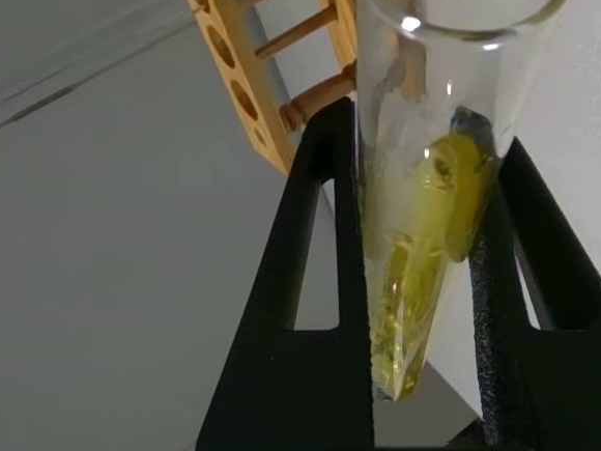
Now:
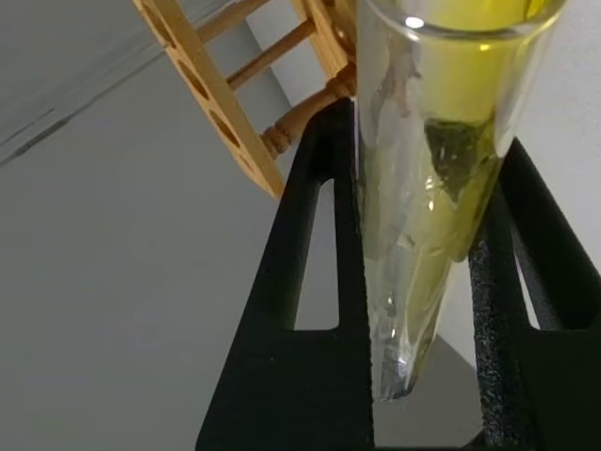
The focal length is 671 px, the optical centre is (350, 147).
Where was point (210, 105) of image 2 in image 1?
[234, 74]
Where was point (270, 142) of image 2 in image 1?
[286, 118]
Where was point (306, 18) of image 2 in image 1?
[328, 4]
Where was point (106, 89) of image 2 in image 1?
[110, 64]
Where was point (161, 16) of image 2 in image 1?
out of view
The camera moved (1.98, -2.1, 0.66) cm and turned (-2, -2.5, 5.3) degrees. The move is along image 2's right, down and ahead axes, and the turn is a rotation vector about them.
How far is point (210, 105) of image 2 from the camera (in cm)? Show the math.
Match in image 1: (234, 74)
Lens distortion: small
Corrected for the turn = (234, 74) rotated by (2, 2.5, -5.3) degrees = (256, 60)
Shift in x = 256 - 210 = 46 px
Pixels from centre = 256 - 350 = -94 px
Depth = (focal length * move right - pixels from centre * move ahead) / shift = (671 * 1.98 - (-94) * 0.66) / 46 = (1328.58 - (-62.04)) / 46 = 1390.62 / 46 = 30.2 cm
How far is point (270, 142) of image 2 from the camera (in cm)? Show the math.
Match in image 1: (286, 118)
Lens distortion: small
Corrected for the turn = (286, 118) rotated by (2, 2.5, -5.3) degrees = (312, 99)
Shift in y = 99 - 142 = -43 px
Pixels from centre = 99 - 147 = -48 px
Depth = (focal length * move down - pixels from centre * move ahead) / shift = (671 * (-2.1) - (-48) * 0.66) / (-43) = (-1409.1 - (-31.68)) / (-43) = -1377.42 / (-43) = 32.0 cm
